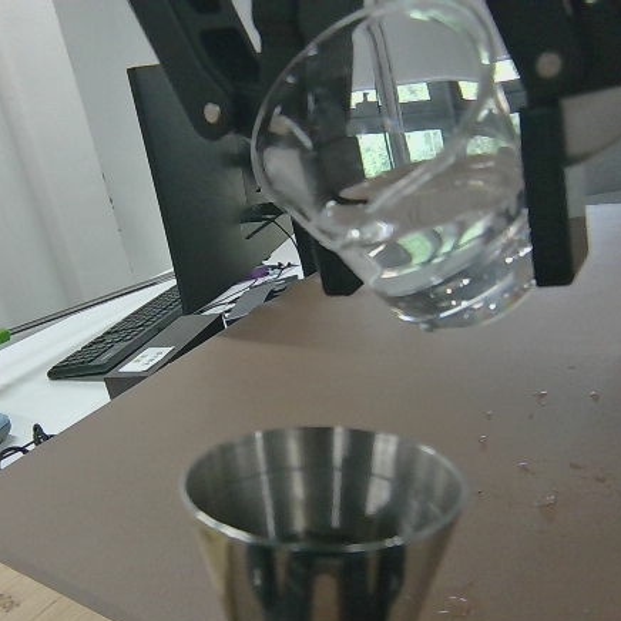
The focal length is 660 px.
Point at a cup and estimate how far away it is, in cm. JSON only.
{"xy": [386, 138], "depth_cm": 13.1}
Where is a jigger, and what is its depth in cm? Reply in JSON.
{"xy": [324, 523], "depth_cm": 14.8}
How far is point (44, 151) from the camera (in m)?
2.372
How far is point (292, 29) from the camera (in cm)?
14.4
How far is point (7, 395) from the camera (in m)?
1.132
